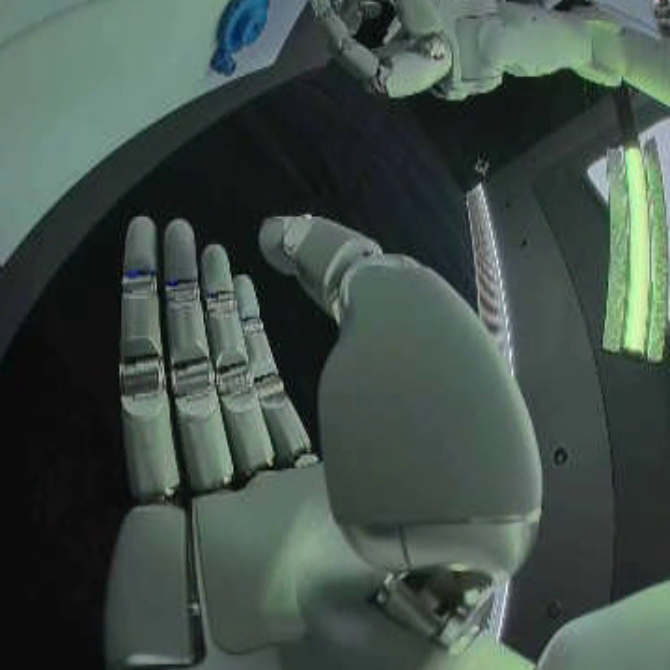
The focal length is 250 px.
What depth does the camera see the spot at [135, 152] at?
0.151 m.

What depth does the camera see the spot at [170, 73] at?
0.130 m.

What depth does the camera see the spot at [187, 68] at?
0.143 m.

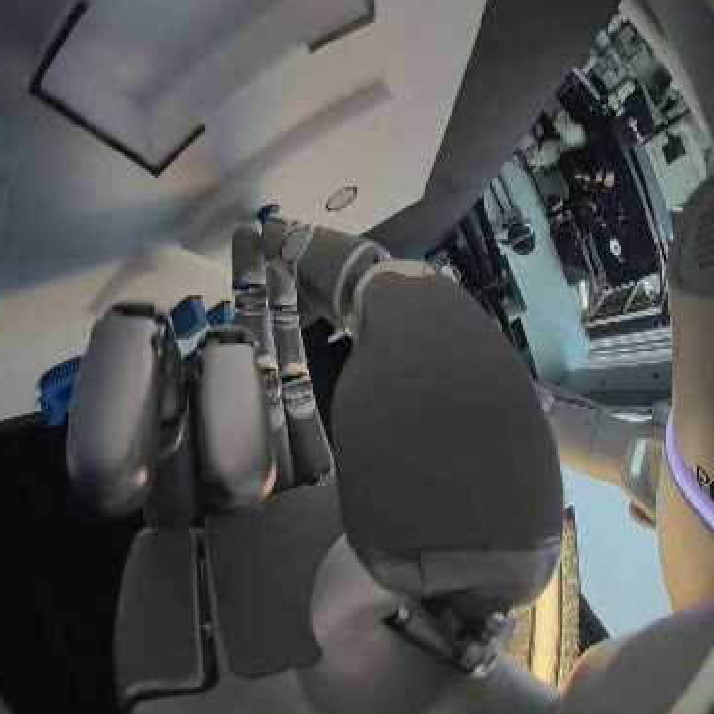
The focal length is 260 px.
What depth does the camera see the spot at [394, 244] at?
0.360 m.

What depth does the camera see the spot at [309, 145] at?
0.095 m.

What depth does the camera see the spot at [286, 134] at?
0.085 m.

